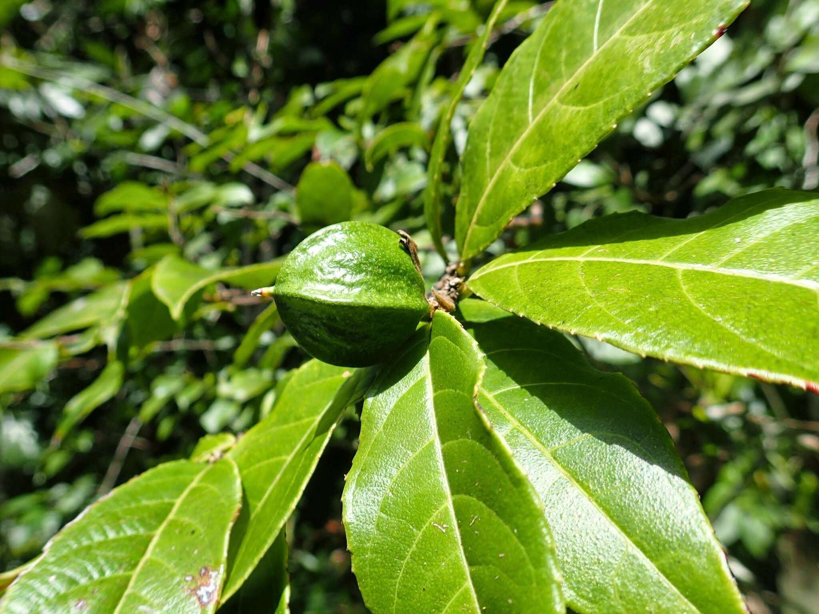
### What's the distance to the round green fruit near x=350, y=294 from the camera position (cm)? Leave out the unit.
10.1

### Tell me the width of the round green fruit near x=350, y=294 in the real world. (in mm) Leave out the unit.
24

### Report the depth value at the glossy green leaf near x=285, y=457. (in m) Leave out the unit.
0.114

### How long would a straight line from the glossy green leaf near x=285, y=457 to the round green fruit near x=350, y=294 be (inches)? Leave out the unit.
1.3

